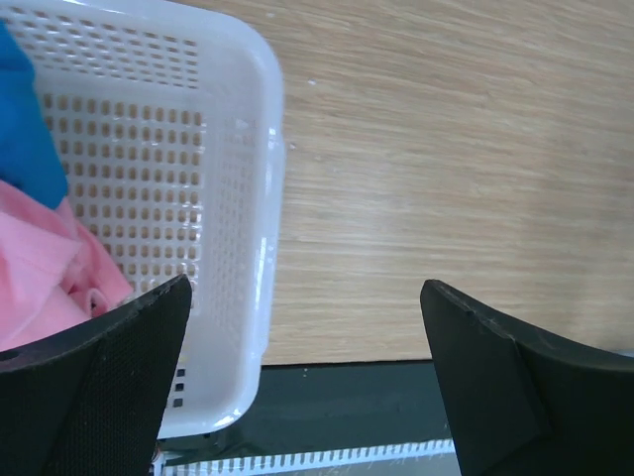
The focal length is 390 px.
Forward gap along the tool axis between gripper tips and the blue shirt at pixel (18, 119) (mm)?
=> 111 mm
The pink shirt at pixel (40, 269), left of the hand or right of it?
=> Left
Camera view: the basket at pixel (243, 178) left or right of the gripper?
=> Left
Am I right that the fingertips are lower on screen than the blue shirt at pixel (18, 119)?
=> Yep
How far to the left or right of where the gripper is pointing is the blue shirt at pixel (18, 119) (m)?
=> Left 0.17 m
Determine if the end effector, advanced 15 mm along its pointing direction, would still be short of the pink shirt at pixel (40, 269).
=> Yep
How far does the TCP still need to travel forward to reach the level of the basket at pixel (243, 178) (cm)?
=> 11 cm
